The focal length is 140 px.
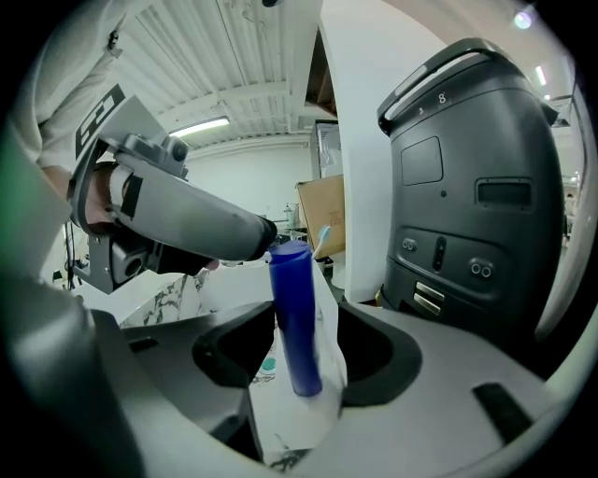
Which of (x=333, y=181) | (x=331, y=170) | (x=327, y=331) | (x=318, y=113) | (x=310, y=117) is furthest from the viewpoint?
(x=310, y=117)

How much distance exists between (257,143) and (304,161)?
116.5 centimetres

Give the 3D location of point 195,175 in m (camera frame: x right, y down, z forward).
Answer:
(-2.788, -1.533, 2.969)

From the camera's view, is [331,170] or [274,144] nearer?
[331,170]

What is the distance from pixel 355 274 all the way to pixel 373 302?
0.240 metres

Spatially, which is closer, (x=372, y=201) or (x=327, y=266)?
(x=372, y=201)

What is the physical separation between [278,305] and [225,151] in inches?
154.87

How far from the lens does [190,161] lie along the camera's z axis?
9.322ft

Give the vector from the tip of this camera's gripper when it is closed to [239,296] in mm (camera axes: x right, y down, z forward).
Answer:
(-206, 152, 319)

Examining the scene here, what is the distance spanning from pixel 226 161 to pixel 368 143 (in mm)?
3545

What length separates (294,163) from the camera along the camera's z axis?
3166mm

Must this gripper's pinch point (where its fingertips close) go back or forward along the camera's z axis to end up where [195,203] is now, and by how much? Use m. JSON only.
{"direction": "back", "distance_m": 0.057}

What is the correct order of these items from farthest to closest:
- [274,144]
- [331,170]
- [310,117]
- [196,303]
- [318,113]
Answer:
[274,144], [310,117], [318,113], [331,170], [196,303]

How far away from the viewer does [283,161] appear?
3.131 meters

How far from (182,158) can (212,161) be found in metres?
4.023

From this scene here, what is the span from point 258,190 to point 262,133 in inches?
55.82

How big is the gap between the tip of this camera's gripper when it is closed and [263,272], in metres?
0.340

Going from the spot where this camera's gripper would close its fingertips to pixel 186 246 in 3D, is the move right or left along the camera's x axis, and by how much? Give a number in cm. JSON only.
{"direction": "left", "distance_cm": 4.3}

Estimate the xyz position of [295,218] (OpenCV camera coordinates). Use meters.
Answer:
(-0.066, -0.137, 1.180)

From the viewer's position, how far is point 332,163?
1.433 m

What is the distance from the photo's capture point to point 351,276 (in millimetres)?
725

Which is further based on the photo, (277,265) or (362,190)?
(362,190)

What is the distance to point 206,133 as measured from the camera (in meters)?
2.385

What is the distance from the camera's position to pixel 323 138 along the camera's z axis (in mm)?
1387

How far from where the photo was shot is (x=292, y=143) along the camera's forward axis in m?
3.004

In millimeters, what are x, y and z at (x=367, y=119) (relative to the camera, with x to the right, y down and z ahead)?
(332, -598, 573)

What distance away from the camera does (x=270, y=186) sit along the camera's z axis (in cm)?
320.5
